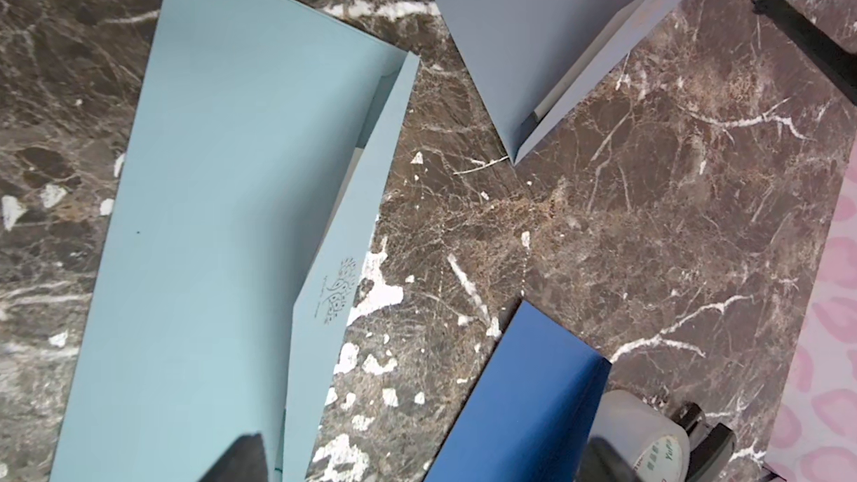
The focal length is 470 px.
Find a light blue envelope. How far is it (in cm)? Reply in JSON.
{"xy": [275, 96], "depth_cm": 20.3}
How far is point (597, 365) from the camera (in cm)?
35.4
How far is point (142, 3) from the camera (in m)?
0.173
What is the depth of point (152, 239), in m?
0.189
